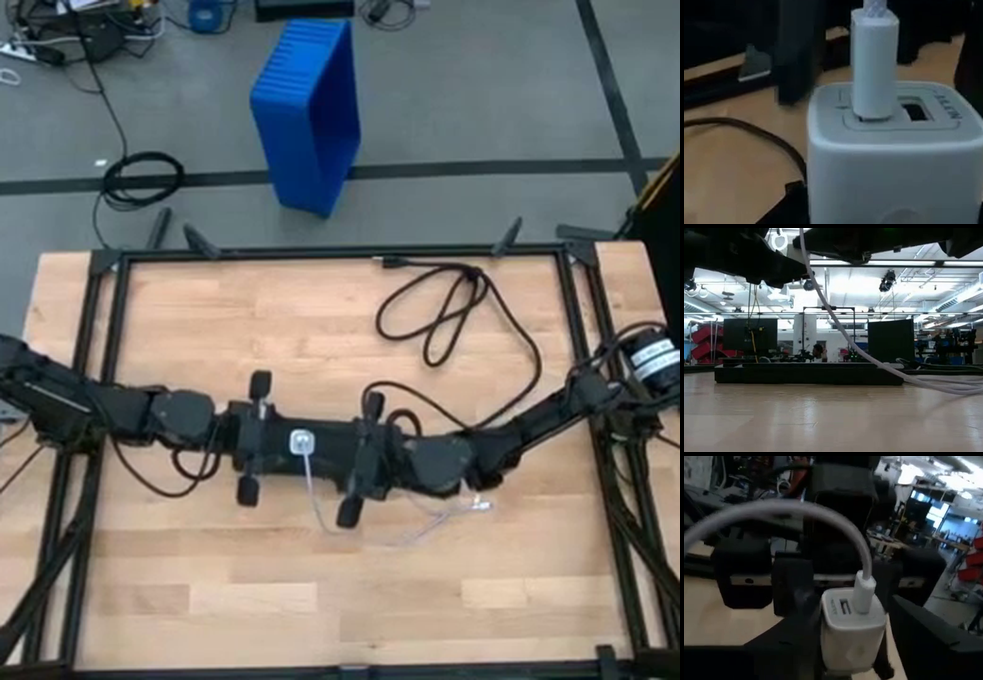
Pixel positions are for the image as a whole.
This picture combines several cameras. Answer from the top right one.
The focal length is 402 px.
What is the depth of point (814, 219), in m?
0.08
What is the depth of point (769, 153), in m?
0.45
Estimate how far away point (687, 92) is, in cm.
61.1
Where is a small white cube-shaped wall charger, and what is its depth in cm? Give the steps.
Pixel: (896, 199)
Edges: (809, 198), (981, 198)
Size in the image = 981 - 809 = 172 px
Actual size: about 3.1 cm
Depth = focal length * actual size / size in the image = 402 * 3.1 / 172 = 7.2 cm
